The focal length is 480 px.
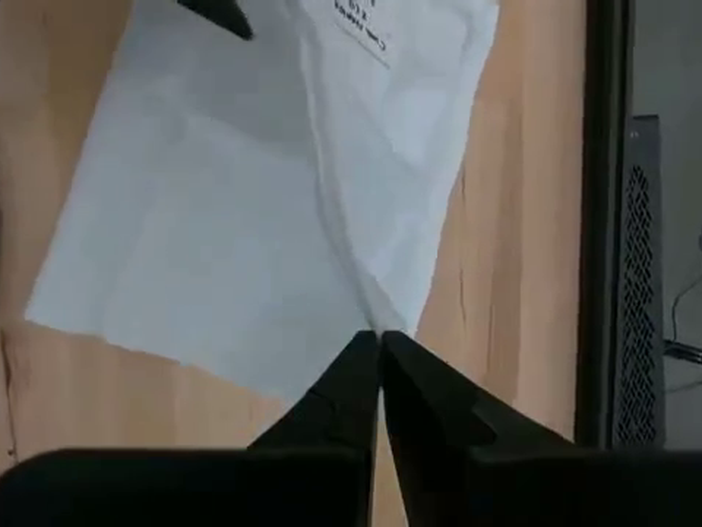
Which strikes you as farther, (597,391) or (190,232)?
(597,391)

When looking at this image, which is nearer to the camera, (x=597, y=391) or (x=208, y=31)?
(x=208, y=31)

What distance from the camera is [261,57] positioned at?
23.7cm

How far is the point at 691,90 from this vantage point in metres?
1.586

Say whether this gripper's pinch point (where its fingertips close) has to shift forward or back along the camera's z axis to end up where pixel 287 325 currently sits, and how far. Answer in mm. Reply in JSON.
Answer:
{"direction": "forward", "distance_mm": 144}

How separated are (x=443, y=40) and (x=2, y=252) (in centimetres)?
24.8

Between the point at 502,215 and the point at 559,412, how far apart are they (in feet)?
0.485

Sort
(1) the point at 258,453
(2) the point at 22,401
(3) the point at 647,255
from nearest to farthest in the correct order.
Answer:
1. (1) the point at 258,453
2. (2) the point at 22,401
3. (3) the point at 647,255

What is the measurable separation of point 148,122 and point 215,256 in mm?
71

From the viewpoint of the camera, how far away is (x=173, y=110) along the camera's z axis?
0.730 ft

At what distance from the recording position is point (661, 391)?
0.712m

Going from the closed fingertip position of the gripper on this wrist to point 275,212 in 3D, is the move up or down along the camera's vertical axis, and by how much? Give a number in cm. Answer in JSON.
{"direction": "up", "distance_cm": 4.5}

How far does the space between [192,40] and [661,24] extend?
177.8 cm

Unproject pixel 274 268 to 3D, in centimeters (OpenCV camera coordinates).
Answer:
(-4.1, 0.3, 24.8)

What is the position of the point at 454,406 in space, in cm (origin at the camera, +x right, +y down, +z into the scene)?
(1.5, 2.1, 6.9)

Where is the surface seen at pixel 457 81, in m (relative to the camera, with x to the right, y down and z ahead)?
(0.061, -0.106, 0.277)

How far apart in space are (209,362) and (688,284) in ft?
6.069

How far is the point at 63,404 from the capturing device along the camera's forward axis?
0.698 feet

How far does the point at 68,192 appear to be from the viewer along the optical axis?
207mm

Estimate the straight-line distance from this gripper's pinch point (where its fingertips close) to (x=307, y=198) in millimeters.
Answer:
155

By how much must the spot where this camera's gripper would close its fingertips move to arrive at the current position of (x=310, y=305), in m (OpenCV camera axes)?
(-0.028, 0.004, 0.148)

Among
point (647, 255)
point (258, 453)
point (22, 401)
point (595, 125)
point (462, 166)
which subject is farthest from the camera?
point (647, 255)

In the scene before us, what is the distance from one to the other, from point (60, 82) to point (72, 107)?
0.011 metres

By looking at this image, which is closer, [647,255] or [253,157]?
[253,157]

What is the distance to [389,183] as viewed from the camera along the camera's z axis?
261 millimetres

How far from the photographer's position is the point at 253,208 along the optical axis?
24.1 centimetres

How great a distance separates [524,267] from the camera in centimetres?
31.5
